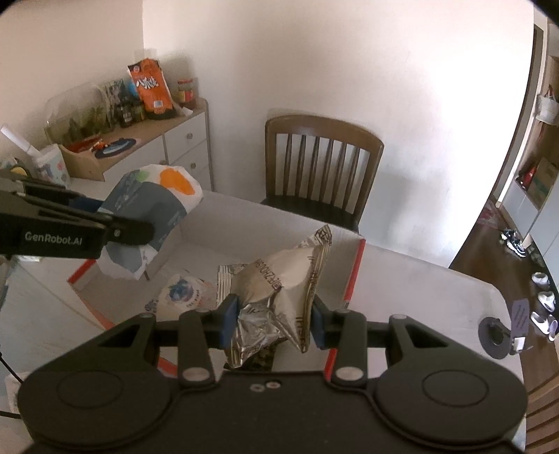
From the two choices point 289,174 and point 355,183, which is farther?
point 289,174

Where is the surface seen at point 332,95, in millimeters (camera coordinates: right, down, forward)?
(214, -525, 836)

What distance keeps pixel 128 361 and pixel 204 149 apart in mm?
1138

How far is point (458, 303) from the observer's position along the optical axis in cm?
34.1

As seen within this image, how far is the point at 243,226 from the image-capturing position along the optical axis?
0.350 metres

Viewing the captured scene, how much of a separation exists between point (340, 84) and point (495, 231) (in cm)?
212.8

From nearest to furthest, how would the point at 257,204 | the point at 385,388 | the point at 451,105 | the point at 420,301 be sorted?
the point at 385,388
the point at 257,204
the point at 420,301
the point at 451,105

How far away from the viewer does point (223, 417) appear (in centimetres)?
4.3

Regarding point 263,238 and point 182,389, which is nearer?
point 182,389

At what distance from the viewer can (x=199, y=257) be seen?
1.301 ft

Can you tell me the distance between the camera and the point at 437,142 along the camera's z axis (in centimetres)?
80.4

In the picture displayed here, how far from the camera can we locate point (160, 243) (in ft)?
0.637

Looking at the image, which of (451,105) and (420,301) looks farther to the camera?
(451,105)

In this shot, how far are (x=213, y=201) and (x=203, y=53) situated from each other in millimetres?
884

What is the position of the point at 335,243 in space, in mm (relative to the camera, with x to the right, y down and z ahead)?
(73, 6, 305)

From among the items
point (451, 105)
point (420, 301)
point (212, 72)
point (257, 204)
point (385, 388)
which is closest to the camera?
point (385, 388)

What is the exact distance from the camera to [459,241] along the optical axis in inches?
40.78

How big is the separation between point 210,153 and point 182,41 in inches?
21.97

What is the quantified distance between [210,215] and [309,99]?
0.743 metres

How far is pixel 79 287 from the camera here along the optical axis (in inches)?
8.92

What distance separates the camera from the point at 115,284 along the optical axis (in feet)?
0.945

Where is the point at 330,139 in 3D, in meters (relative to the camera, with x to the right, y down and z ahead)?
(0.214, -0.375, 0.914)

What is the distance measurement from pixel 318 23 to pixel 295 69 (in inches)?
8.07
